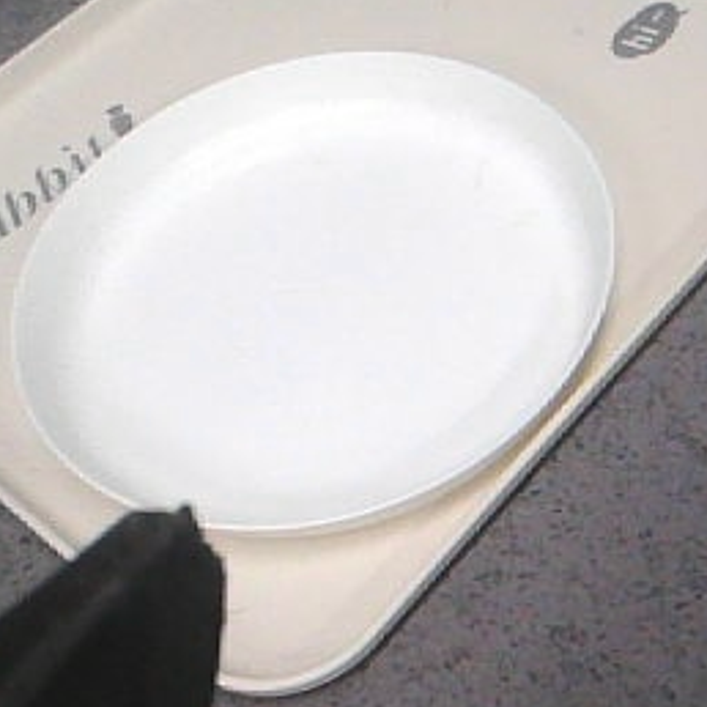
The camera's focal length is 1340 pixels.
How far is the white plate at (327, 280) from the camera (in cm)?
39.6
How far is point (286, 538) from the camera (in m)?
0.368
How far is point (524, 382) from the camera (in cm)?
38.1
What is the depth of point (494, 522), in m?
0.364
